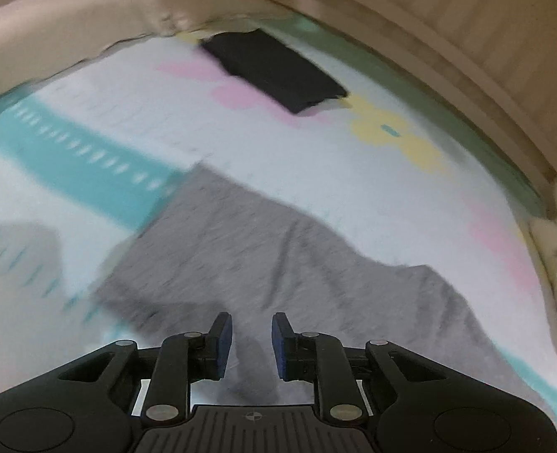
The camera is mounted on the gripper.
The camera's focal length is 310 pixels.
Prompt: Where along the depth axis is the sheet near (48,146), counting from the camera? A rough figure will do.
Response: 11 in

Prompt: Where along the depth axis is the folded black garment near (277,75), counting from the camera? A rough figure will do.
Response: 21 in

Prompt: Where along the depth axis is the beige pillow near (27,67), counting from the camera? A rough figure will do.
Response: 11 in

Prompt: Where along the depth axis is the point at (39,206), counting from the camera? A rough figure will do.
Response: 9 in

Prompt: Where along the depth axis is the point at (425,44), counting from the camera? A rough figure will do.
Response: 37 in

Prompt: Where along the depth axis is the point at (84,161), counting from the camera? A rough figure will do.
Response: 11 in

